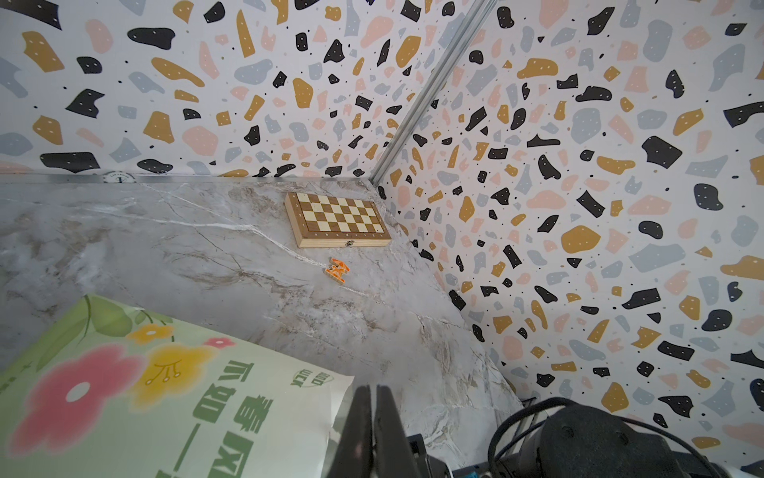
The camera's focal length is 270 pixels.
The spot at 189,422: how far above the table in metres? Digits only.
0.176
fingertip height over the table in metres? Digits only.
0.330
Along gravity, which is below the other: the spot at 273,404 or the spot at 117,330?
spot at 117,330
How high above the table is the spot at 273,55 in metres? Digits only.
0.227
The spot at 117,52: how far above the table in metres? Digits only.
0.172
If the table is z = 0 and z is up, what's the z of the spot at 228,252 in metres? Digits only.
0.000
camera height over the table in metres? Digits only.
0.420
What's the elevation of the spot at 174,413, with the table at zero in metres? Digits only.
0.171
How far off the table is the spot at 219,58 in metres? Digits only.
0.199
